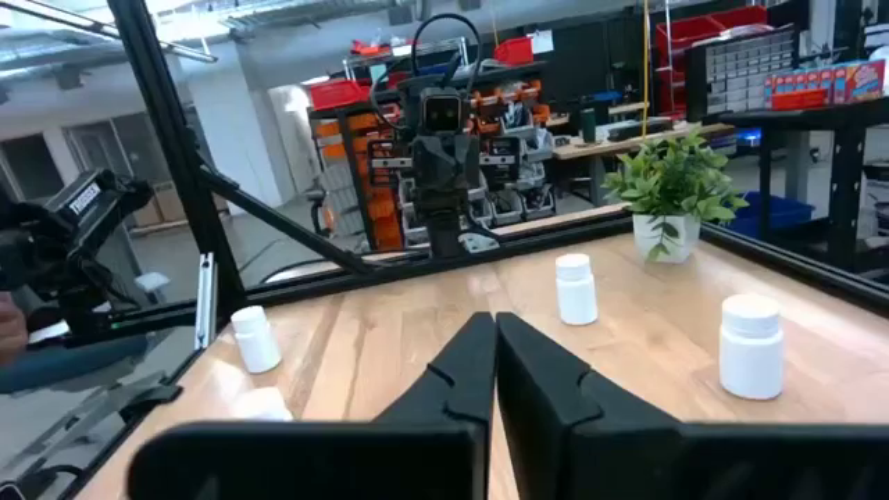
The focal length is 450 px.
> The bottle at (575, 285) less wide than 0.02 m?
nope
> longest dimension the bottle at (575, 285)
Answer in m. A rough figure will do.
0.08
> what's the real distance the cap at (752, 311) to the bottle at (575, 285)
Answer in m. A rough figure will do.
0.18
